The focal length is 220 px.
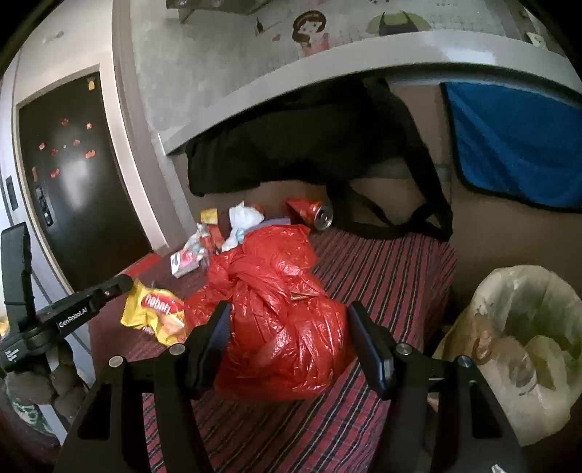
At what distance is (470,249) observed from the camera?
0.947 ft

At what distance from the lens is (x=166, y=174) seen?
792 mm

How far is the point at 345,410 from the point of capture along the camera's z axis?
0.147 meters

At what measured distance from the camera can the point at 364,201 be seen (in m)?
0.386

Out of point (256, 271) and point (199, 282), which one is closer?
point (256, 271)

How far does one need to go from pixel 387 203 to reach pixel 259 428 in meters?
0.378

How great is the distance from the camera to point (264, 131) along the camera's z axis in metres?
0.424

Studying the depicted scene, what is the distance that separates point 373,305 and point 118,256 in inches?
93.93

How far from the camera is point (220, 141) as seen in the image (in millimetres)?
527

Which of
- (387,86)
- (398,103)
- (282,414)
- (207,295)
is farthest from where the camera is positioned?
(387,86)

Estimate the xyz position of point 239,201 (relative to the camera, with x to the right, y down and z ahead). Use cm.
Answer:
(-14.9, -13.2, 64.5)

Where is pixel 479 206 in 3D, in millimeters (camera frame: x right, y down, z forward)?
(298, -62, 250)

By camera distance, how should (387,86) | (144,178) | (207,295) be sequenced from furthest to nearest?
(144,178) > (387,86) > (207,295)

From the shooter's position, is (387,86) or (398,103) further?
(387,86)

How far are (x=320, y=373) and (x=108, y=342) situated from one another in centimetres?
40.9

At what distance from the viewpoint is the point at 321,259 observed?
1.178ft

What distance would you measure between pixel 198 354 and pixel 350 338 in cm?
6.9

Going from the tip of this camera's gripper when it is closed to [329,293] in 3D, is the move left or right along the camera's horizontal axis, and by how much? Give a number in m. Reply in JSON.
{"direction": "right", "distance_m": 0.051}

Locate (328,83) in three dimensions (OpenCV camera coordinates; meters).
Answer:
(0.066, -0.272, 0.298)

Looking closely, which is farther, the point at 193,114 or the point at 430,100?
the point at 193,114

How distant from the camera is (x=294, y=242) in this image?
0.143 meters

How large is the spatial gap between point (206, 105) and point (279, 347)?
1.112 metres

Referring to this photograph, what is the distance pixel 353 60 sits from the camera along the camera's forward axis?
240 mm

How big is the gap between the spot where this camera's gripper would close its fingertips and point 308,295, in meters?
0.021

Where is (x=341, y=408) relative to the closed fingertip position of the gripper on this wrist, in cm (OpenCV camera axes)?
(4.3, 10.2, 2.2)

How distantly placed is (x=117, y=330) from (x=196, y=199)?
62.2 centimetres

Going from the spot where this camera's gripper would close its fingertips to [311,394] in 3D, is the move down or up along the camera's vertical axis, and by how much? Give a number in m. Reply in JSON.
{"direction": "down", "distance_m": 0.035}
